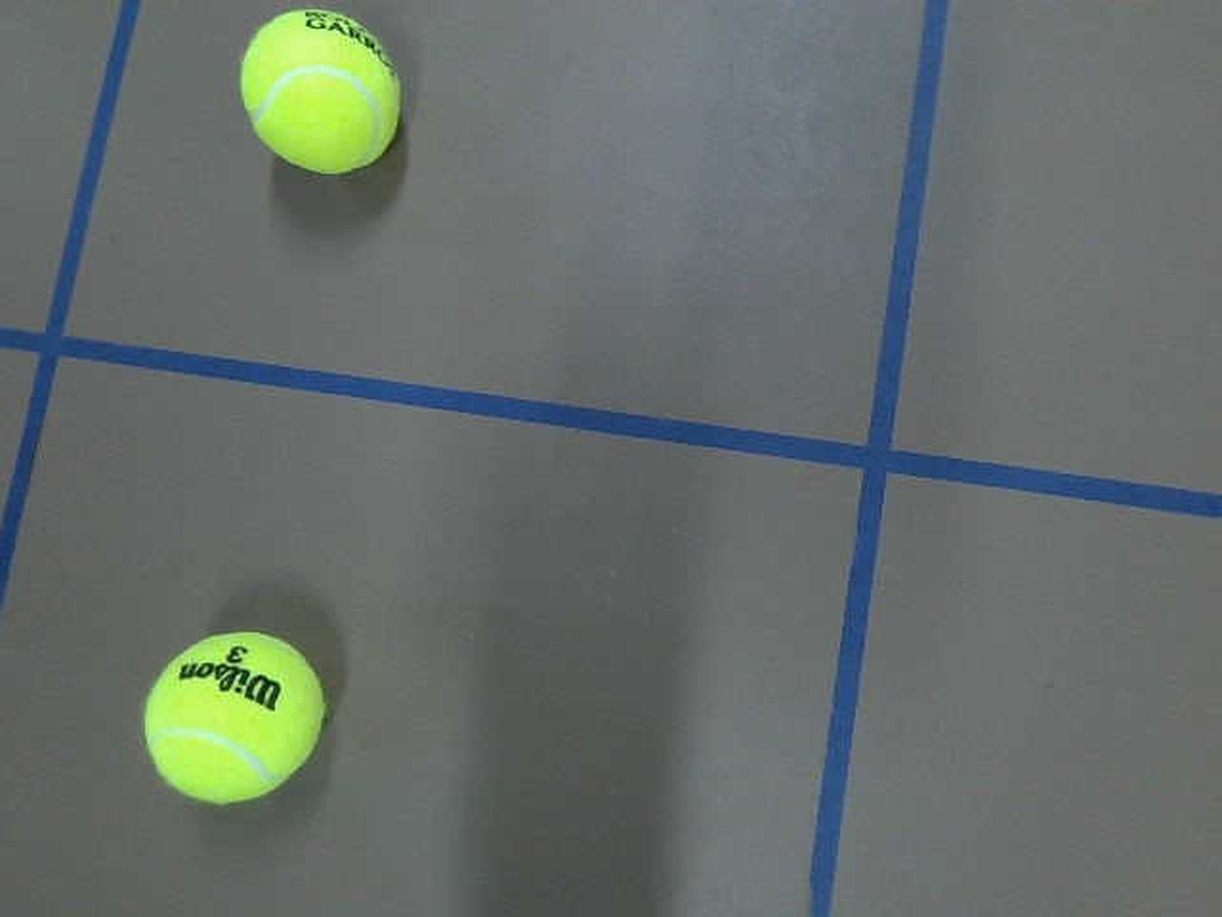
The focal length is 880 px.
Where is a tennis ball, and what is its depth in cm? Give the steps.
Position in the image: (235, 705)
Endpoints: (175, 659), (288, 773)
Size in the image = sqrt((288 - 175)^2 + (773 - 659)^2) = 161 px
Actual size ≈ 6.5 cm
Depth = focal length * actual size / size in the image = 880 * 6.5 / 161 = 35.5 cm
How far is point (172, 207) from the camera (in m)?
0.439
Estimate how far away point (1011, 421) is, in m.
0.384
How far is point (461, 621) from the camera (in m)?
0.402
